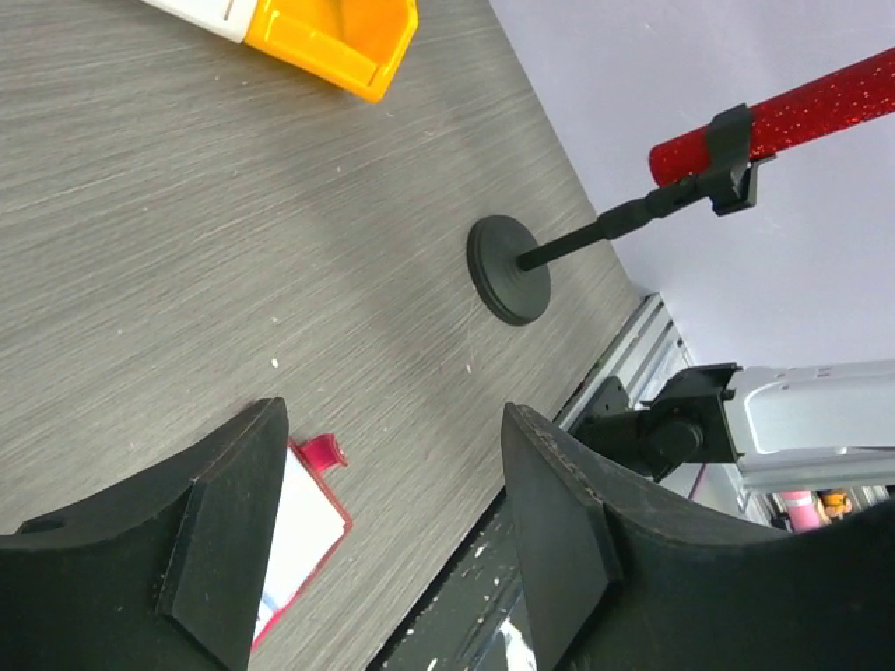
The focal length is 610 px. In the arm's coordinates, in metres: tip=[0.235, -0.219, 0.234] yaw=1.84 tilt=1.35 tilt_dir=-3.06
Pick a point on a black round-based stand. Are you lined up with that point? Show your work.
Black round-based stand: pixel (512, 287)
Going straight down, the gripper lands at: (113, 507)
Gap right in the image ≈ 0.308 m
Gap up in the image ≈ 0.224 m
Image right, in the arm's axes = (cos(yaw), sin(yaw)) = (cos(1.84), sin(1.84)) = (-0.266, 0.964)
Image up, in the arm's axes = (-sin(yaw), cos(yaw)) = (-0.964, -0.266)
Move = gap right × image right + gap up × image up = 0.308 × (-0.266, 0.964) + 0.224 × (-0.964, -0.266) = (-0.298, 0.237) m
Target = tip + move = (0.235, -0.219) + (-0.298, 0.237) = (-0.063, 0.018) m
Length of the move = √((-0.298)² + 0.237²) = 0.381 m
Lined up (within 0.02 m)? 0.381 ≥ 0.02, so no
